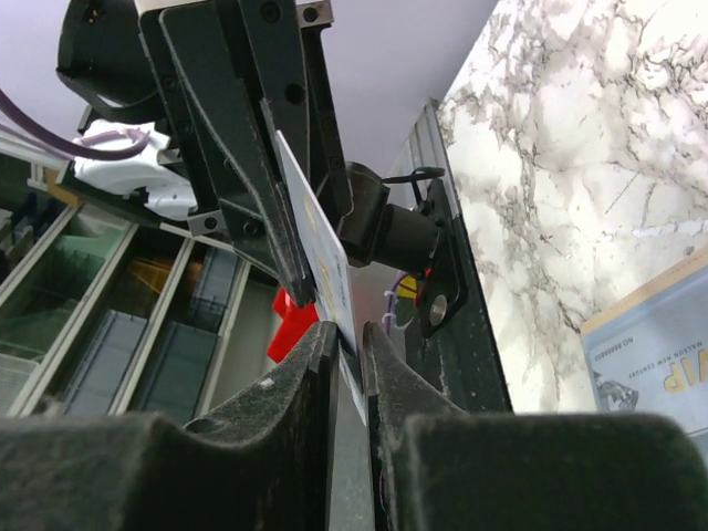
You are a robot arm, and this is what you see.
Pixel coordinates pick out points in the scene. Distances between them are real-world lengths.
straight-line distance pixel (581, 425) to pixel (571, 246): 30.1 cm.
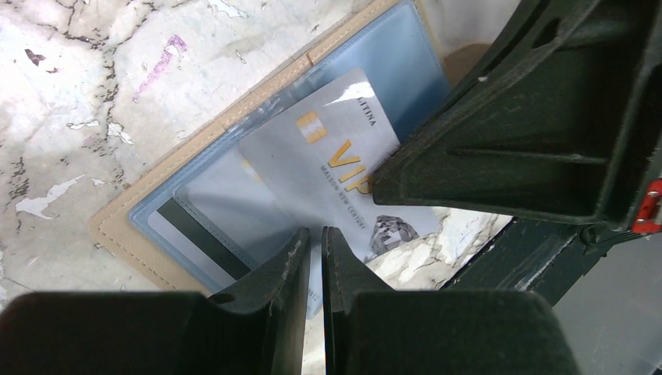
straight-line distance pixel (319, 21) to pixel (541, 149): 9.5 cm.
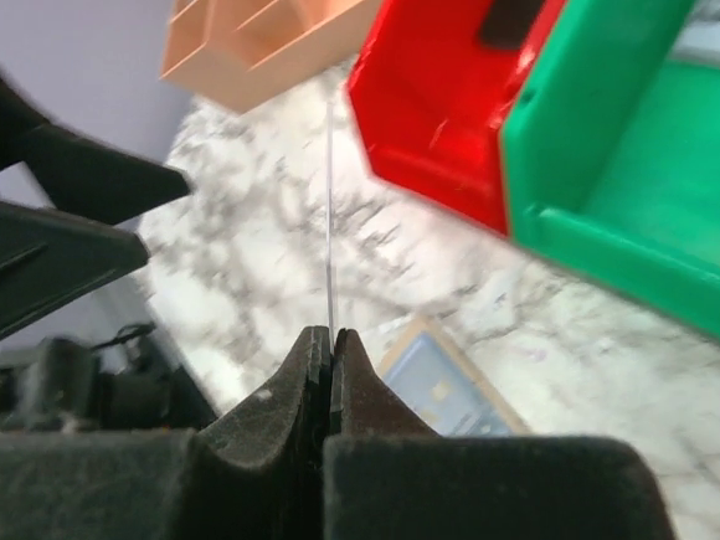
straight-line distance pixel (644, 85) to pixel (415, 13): 13.3 cm.
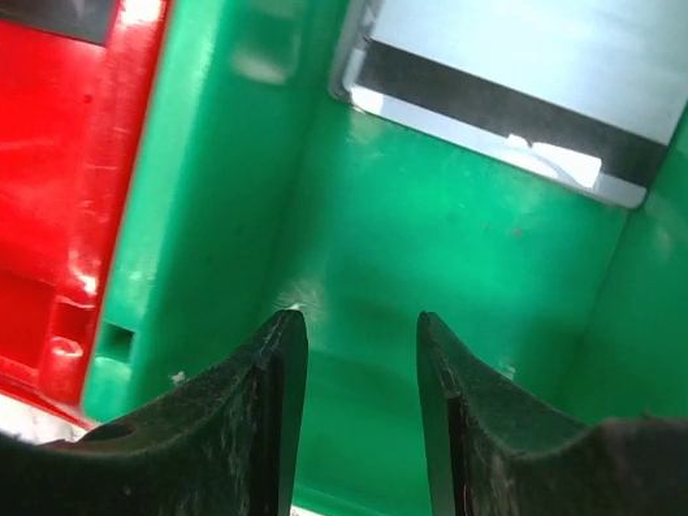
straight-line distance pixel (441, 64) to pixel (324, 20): 3.3 cm.
